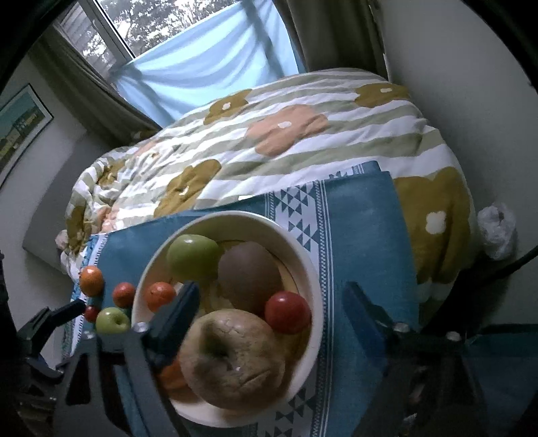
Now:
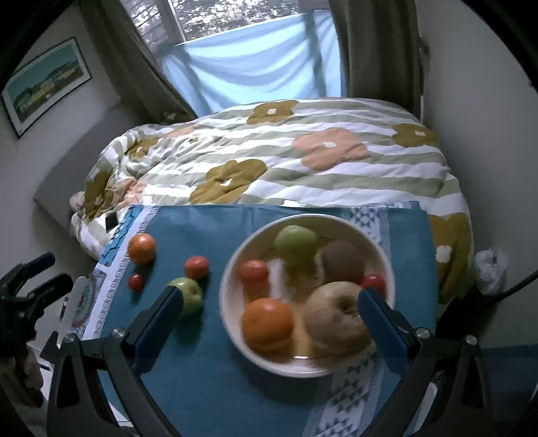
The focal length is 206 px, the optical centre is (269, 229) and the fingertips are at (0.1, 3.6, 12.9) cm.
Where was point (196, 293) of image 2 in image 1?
[122, 323]
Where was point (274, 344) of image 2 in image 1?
[174, 383]
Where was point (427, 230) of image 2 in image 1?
[392, 200]
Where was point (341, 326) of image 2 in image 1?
[206, 382]
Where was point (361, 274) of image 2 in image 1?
[277, 289]
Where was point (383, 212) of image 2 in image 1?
[319, 188]
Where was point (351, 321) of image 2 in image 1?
[223, 376]
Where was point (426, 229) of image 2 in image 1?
[390, 198]
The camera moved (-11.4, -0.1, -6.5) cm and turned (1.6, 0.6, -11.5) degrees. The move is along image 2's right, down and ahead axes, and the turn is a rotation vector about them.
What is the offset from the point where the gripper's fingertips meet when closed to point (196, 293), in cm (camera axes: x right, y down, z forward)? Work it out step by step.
Same point in image 1: (122, 323)
Lens distortion: too large to triangulate
Estimated depth: about 25.3 cm
Right of the camera: about -9.8 cm
Down from the camera: about 8.6 cm
Offset = (right, down, depth) - fingertips = (-9.8, 8.6, 25.3) - (0.1, 3.6, 12.9) = (-9.9, 5.0, 12.4) cm
Between the fingers? no
